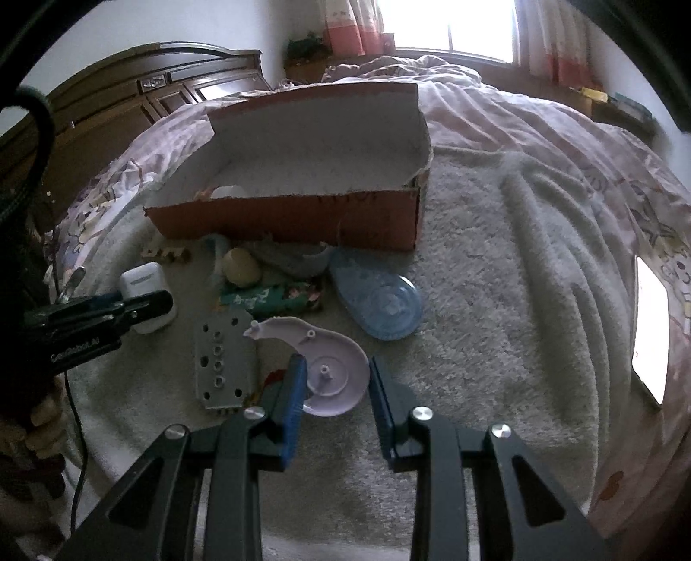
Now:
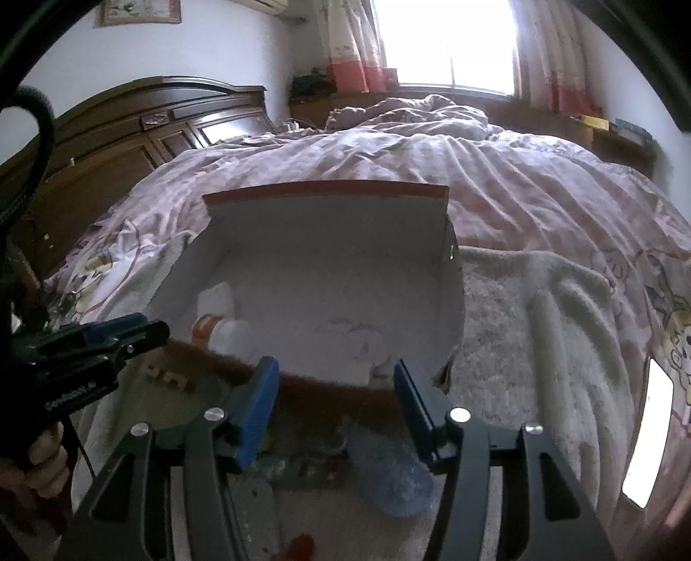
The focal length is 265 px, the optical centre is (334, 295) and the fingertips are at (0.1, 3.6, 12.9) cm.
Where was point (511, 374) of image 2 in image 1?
[489, 228]
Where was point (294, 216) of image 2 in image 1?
[288, 121]
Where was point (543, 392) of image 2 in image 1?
[524, 241]
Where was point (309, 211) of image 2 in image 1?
[301, 114]
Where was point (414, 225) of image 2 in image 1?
[392, 118]
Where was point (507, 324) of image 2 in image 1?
[482, 194]
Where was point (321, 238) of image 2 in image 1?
[312, 139]
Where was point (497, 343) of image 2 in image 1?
[472, 205]
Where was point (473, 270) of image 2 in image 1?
[448, 160]
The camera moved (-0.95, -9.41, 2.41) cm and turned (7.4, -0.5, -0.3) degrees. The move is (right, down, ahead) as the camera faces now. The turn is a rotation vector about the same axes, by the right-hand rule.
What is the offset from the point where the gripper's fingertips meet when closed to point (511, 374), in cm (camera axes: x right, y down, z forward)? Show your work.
Match in image 1: (489, 228)
Lens distortion: too large to triangulate
Depth by eye ≈ 16.9 cm
Right of the camera ≈ 14.1 cm
Down from the camera ≈ 6.3 cm
Offset = (right, down, depth) − fingertips = (14.1, 6.3, 16.9) − (0.1, 3.6, 12.9) = (14.0, 2.7, 4.0) cm
If I closed now, would that point be between the fingertips? no
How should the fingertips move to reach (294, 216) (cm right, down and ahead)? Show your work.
Match in image 1: (288, 121)
Lens distortion: too large to triangulate
Depth by eye ≈ 27.0 cm
Right of the camera ≈ -4.2 cm
Down from the camera ≈ -8.3 cm
Offset = (right, down, depth) − fingertips = (-4.2, -8.3, 27.0) − (0.1, 3.6, 12.9) = (-4.3, -11.9, 14.1) cm
If I closed now, would that point be between the fingertips? no
